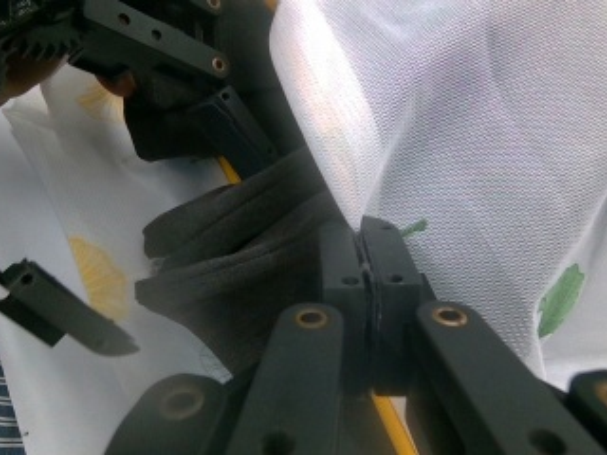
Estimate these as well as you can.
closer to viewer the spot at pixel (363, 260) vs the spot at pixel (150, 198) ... spot at pixel (363, 260)
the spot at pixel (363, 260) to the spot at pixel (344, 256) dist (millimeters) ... 5
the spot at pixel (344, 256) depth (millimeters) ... 90
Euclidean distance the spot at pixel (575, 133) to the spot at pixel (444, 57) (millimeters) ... 50
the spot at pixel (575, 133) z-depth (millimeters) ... 132
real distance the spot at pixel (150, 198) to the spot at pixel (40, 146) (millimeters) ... 67
